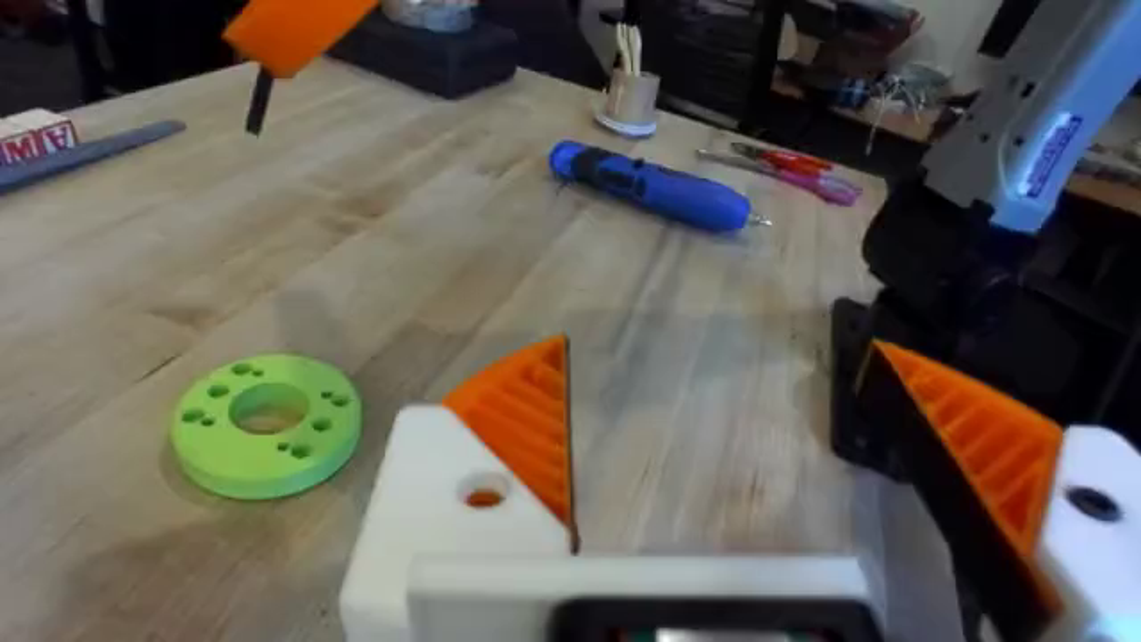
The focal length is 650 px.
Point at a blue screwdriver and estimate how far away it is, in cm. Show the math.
Pixel: (683, 197)
Opposite edges: (550, 153), (750, 219)
Apparent size = sqrt((750 - 550)^2 + (219 - 153)^2) = 211 px
Physical size ≈ 20.8 cm
Depth = focal length * physical size / apparent size = 650 * 20.8 / 211 = 64.1 cm
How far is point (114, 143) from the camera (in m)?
0.542
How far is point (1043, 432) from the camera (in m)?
0.128
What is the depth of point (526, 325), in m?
0.464
